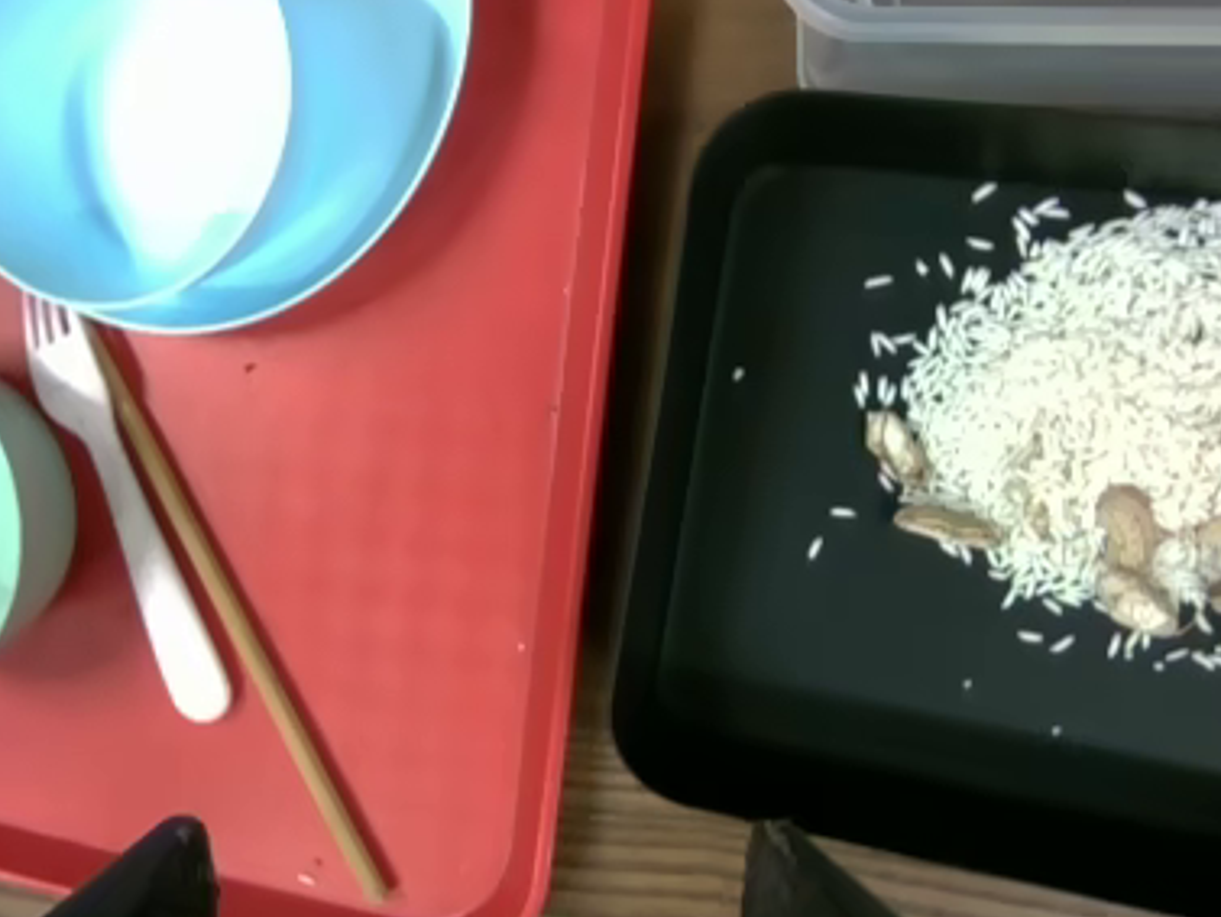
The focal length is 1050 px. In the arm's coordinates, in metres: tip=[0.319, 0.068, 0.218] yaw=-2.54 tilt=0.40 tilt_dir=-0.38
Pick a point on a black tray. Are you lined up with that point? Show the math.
Black tray: at (746, 552)
Going straight down, the gripper lands at: (650, 539)
Offset right in the image ~ 0.027 m
Offset up in the image ~ -0.004 m
Image right, in the arm's axes = (cos(yaw), sin(yaw)) = (cos(-2.54), sin(-2.54)) = (-0.824, -0.566)
Image up, in the arm's axes = (-sin(yaw), cos(yaw)) = (0.566, -0.824)
Move = offset right * image right + offset up * image up = 0.027 * (-0.824, -0.566) + (-0.004) * (0.566, -0.824) = (-0.025, -0.012) m
Target = tip + move = (0.319, 0.068) + (-0.025, -0.012) = (0.294, 0.056) m
Length of the move = sqrt((-0.025)**2 + (-0.012)**2) = 0.028 m
Lined up (within 0.02 m)? 0.028 >= 0.02, so no
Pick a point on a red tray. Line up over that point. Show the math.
Red tray: at (519, 390)
Going straight down, the gripper lands at: (650, 539)
Offset right in the image ~ -0.041 m
Offset up in the image ~ 0.041 m
Image right, in the arm's axes = (cos(yaw), sin(yaw)) = (cos(-2.54), sin(-2.54)) = (-0.824, -0.566)
Image up, in the arm's axes = (-sin(yaw), cos(yaw)) = (0.566, -0.824)
Move = offset right * image right + offset up * image up = -0.041 * (-0.824, -0.566) + 0.041 * (0.566, -0.824) = (0.057, -0.011) m
Target = tip + move = (0.319, 0.068) + (0.057, -0.011) = (0.376, 0.057) m
Length of the move = sqrt(0.057**2 + (-0.011)**2) = 0.058 m
Already lined up (within 0.02 m)? 0.058 >= 0.02, so no
